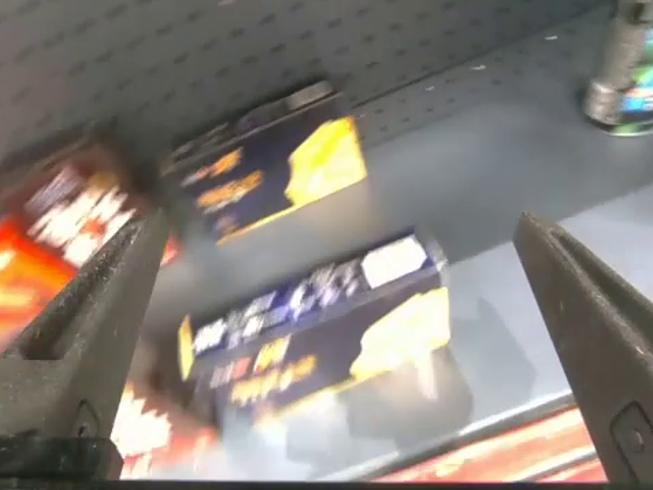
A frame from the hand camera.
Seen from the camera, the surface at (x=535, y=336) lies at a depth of 31.8 cm.
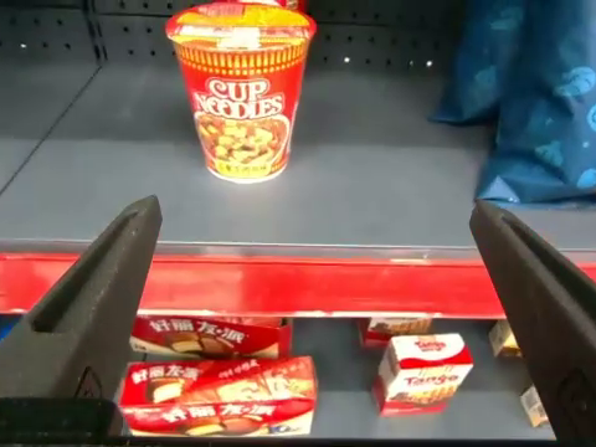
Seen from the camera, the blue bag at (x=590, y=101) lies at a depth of 25.1 cm.
